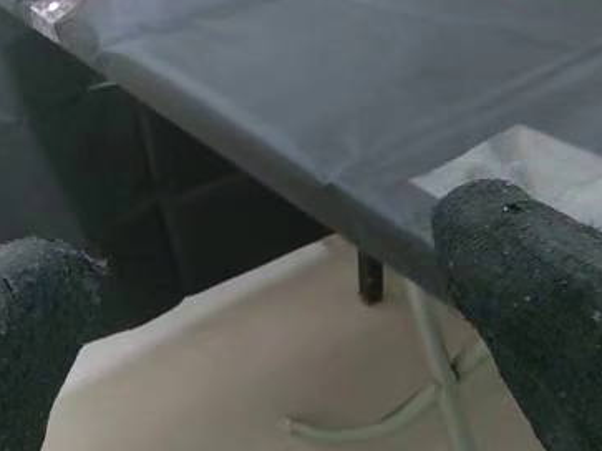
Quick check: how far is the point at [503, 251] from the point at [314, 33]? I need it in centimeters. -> 27.6 centimeters
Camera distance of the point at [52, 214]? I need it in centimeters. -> 78.2 centimeters
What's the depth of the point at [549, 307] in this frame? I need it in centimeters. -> 7.8 centimeters
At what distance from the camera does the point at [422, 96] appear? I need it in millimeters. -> 270 millimeters
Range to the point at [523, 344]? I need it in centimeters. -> 8.4 centimeters
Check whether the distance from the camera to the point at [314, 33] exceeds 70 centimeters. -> No
